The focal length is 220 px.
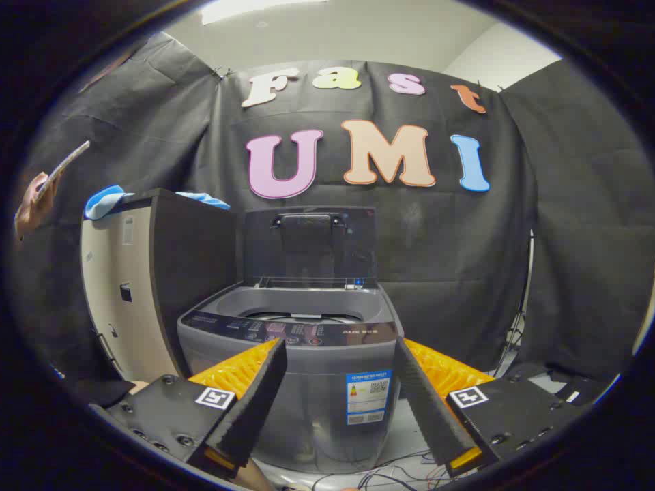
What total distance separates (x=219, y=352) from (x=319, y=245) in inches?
17.22

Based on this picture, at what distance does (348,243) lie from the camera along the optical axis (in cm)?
63.7

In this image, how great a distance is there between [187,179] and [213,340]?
3.074 feet

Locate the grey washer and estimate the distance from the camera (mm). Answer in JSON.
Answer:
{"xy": [293, 354], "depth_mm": 261}

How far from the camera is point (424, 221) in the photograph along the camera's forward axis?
75.7 centimetres

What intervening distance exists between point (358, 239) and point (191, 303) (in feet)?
1.567

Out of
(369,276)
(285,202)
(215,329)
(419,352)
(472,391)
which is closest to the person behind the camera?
(472,391)

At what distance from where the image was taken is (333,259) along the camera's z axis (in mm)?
641

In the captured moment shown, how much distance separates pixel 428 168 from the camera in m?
0.744

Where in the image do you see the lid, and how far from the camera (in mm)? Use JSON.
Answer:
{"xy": [312, 243], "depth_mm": 648}

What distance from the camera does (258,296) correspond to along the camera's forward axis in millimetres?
582

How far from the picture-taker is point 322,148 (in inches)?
30.57

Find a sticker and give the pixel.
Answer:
(367, 397)

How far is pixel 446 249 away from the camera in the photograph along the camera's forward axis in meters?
0.751

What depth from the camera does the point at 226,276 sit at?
598mm

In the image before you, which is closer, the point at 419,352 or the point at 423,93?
the point at 419,352

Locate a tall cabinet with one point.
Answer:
(139, 286)

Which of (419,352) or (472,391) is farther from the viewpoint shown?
(419,352)

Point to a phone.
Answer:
(61, 168)

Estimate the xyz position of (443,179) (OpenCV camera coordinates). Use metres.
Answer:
(0.444, -0.305, 0.756)

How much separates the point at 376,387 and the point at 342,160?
30.91 inches

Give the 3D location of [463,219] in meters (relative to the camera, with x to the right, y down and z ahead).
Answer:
(0.524, -0.120, 0.750)
